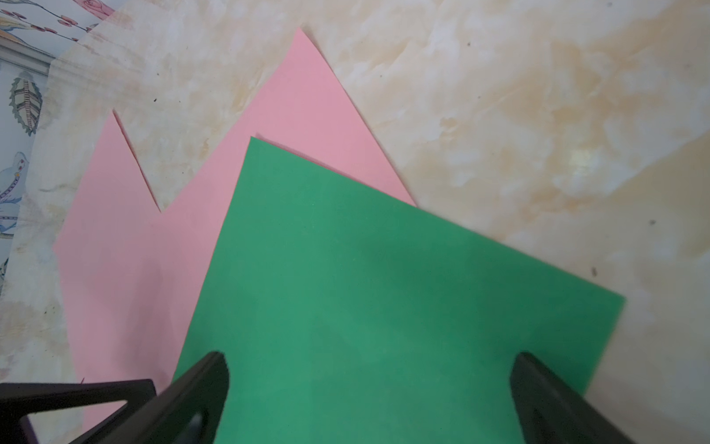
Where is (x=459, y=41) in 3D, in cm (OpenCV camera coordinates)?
(4.4, -7.0, 11.8)

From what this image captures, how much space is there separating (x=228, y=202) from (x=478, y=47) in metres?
0.16

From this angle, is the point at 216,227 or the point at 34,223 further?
the point at 34,223

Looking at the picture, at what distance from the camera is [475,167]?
0.11 metres

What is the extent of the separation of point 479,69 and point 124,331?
30.7cm

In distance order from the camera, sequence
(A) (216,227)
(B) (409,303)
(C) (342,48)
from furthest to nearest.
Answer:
1. (A) (216,227)
2. (C) (342,48)
3. (B) (409,303)

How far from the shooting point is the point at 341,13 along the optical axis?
0.514ft

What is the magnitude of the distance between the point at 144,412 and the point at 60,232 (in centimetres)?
43.8

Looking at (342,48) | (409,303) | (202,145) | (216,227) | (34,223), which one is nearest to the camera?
(409,303)

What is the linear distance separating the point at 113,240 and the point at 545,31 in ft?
1.17

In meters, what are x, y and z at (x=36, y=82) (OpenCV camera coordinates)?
(-0.575, -0.236, 0.551)

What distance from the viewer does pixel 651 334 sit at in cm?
7.9

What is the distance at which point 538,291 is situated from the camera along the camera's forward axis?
0.307ft

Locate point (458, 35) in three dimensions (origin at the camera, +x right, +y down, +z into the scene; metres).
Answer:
(0.043, -0.073, 0.118)

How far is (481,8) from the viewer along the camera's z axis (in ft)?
0.37

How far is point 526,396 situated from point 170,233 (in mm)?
242

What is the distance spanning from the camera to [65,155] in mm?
418

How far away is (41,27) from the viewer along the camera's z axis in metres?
0.46

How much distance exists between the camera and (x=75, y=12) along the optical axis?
40.4 centimetres

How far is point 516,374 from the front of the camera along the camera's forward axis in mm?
94

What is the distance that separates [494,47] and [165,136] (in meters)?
0.26

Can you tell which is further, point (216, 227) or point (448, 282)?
point (216, 227)

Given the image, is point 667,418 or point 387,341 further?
point 387,341
